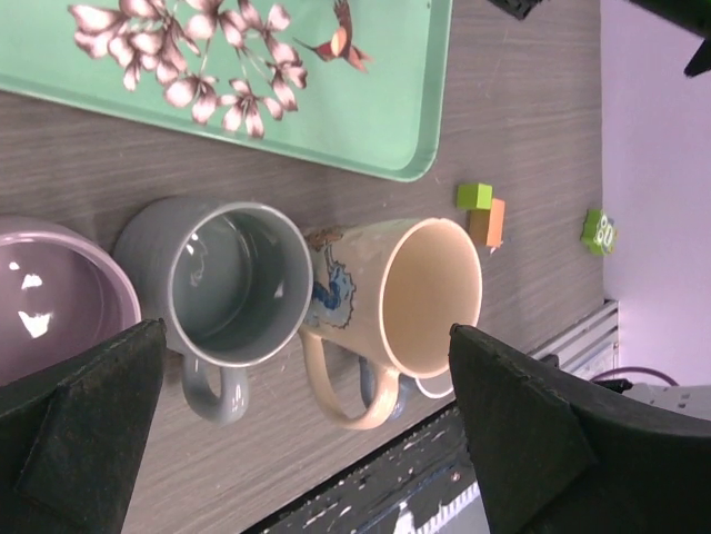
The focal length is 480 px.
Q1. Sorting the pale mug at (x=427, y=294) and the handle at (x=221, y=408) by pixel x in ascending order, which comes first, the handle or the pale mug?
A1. The handle

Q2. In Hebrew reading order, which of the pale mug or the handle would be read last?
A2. The handle

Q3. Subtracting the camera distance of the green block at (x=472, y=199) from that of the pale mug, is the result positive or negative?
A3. Negative

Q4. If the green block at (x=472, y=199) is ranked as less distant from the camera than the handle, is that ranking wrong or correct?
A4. Wrong

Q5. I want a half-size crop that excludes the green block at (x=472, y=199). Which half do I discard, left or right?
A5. Right

